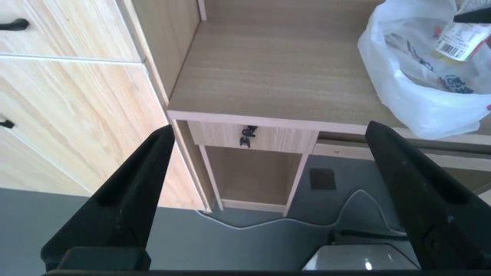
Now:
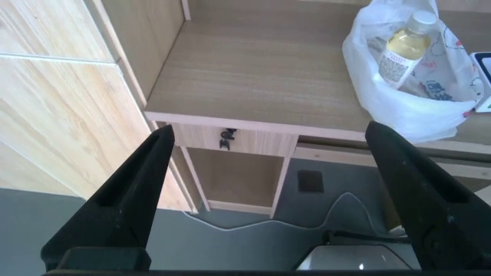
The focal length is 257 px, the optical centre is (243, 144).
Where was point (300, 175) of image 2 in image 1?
[311, 173]
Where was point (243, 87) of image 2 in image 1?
[263, 85]
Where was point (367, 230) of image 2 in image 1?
[380, 227]
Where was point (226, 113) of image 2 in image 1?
[248, 111]
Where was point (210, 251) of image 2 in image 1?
[224, 249]
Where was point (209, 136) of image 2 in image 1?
[229, 133]
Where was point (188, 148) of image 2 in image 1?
[206, 146]
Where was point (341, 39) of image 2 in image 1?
[356, 36]
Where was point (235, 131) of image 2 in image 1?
[256, 128]
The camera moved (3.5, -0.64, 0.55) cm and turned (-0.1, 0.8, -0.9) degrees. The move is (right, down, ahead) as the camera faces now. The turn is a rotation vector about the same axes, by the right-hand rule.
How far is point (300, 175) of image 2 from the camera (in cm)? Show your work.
In image 1: (311, 173)
Lens distortion: small
Corrected for the turn = (311, 173) rotated by (0.1, -0.8, 0.9) degrees = (307, 173)
Disparity in x = 307 − 300 = 7 px, too small to triangulate
Estimated depth ≈ 114.6 cm
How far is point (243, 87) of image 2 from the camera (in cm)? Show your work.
In image 1: (263, 85)
Lens distortion: small
Corrected for the turn = (263, 85) rotated by (0.1, -0.8, 0.9) degrees = (260, 85)
Disparity in x = 260 − 243 = 17 px
Pixels from centre = 260 − 243 = 17 px
Depth = (focal length × move right − pixels from centre × move ahead) ÷ disparity = (257 × 3.5 − 17 × 0.55) ÷ 17 = (899.5 − 9.35) ÷ 17 = 890.15 ÷ 17 = 52.4 cm
